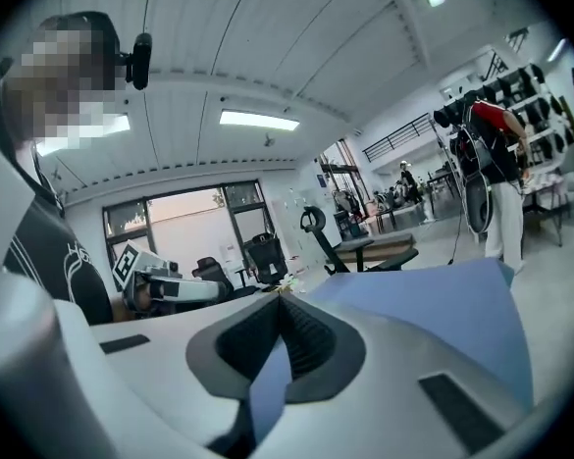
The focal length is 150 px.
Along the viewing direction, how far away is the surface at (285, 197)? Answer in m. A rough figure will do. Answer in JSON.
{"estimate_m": 3.3}
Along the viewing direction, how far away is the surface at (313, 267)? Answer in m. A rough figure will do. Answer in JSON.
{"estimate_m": 3.3}
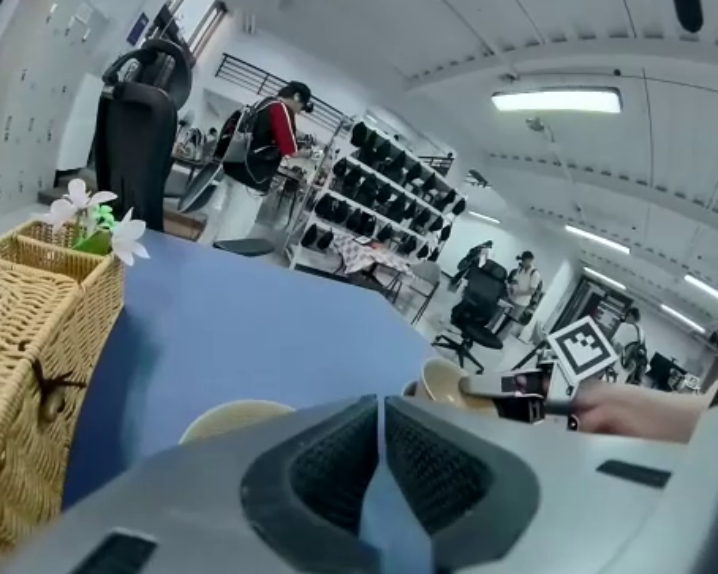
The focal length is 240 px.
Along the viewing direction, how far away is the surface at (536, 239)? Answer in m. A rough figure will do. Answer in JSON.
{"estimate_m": 4.3}
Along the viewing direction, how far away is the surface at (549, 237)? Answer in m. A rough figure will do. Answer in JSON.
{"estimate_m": 4.2}
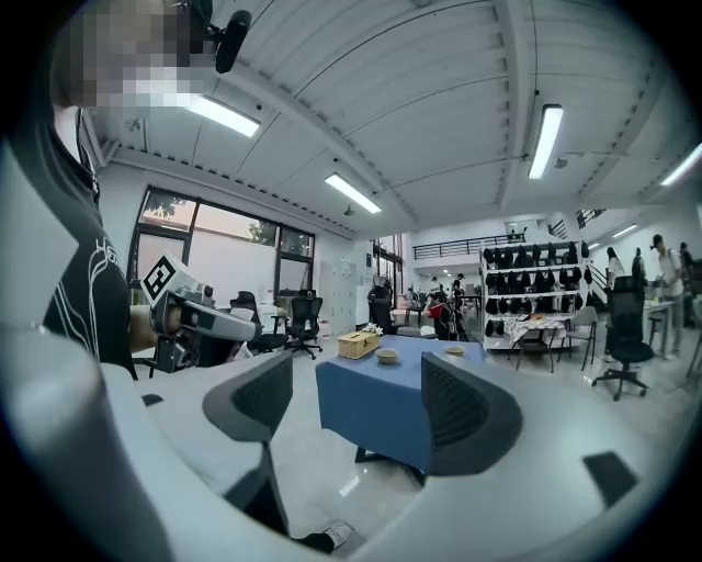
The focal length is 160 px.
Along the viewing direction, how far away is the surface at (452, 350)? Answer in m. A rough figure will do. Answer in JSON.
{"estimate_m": 0.8}
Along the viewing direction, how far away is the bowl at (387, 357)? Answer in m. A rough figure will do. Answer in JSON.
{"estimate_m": 0.7}
